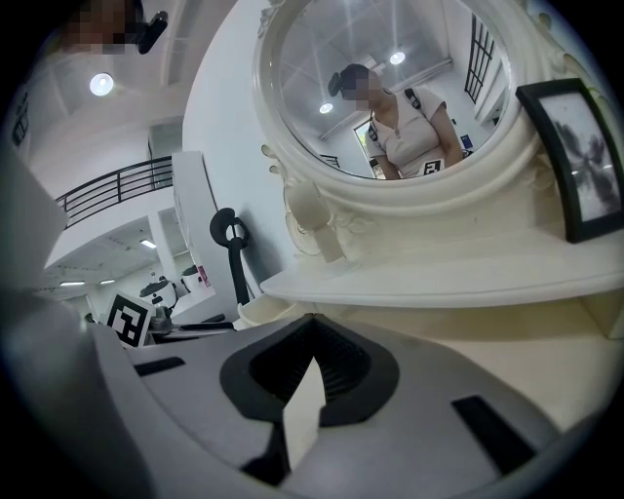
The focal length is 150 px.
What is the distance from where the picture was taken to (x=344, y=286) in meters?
0.189

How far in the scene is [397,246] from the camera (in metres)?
0.215

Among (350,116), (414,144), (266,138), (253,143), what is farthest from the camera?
(253,143)

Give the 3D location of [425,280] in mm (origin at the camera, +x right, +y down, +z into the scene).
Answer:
(115, 35, 128)

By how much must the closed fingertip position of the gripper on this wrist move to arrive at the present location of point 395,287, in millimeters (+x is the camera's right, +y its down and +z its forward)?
(92, -9, 33)

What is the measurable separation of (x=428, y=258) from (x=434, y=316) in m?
0.084

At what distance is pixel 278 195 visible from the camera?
43.1cm

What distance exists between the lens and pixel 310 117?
0.878 feet

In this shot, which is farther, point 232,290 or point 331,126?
point 232,290

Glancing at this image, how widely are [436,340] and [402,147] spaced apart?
0.908 feet

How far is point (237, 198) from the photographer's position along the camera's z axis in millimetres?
668

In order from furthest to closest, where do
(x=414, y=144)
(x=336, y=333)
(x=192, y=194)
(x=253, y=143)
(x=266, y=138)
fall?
(x=192, y=194) > (x=253, y=143) > (x=266, y=138) > (x=414, y=144) > (x=336, y=333)

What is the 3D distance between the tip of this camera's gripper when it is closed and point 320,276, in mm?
146

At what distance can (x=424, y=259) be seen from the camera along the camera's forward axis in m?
0.166

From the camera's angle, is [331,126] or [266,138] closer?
[331,126]

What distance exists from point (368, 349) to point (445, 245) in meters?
0.190

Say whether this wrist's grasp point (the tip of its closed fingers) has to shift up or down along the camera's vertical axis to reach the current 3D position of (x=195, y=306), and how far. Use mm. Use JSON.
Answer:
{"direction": "down", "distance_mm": 396}

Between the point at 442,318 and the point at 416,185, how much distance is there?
7.06 inches

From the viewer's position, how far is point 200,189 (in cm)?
97.8

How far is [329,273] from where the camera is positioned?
0.763ft

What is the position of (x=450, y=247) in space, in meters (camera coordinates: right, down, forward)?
(0.182, 0.001, 0.154)

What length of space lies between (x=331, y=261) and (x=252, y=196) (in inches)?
19.05

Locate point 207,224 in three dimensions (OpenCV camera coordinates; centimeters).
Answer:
(-82.4, -16.5, 98.9)

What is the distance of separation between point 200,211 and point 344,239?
1198 mm

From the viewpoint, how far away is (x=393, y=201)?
182mm

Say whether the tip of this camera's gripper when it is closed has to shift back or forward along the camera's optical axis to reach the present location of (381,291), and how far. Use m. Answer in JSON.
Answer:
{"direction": "forward", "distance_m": 0.036}

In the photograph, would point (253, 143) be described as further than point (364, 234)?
Yes
